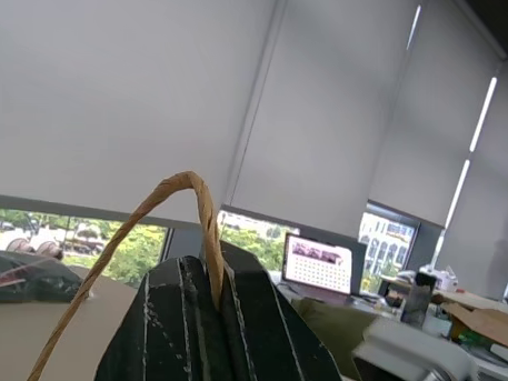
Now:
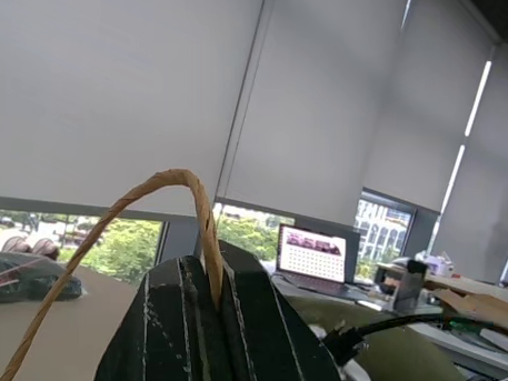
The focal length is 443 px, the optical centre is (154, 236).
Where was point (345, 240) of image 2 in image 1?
[351, 251]
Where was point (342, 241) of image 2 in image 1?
[349, 252]
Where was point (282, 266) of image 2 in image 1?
[288, 275]
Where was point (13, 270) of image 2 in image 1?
[20, 269]
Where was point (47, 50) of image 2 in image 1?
[58, 49]
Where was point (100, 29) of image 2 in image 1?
[112, 30]
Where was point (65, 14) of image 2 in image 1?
[77, 14]
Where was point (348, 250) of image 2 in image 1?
[354, 261]
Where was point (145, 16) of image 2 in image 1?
[157, 18]
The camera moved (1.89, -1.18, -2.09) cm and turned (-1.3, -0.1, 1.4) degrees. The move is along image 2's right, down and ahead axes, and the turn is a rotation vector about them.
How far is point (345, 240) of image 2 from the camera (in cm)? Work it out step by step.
In image 1: (351, 251)
Lens distortion: small
Without the rotation = (351, 251) rotated by (1.3, 0.1, -1.4) degrees = (352, 236)
Shift in x = 352 - 345 = 7 px, too small to triangulate
Depth by eye ~ 163.5 cm
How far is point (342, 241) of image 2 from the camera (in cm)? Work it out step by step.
In image 1: (349, 252)
Lens distortion: small
Without the rotation = (349, 252) rotated by (1.3, 0.1, -1.4) degrees = (350, 237)
Shift in x = 350 - 342 = 8 px, too small to triangulate
Depth by eye ~ 162.8 cm
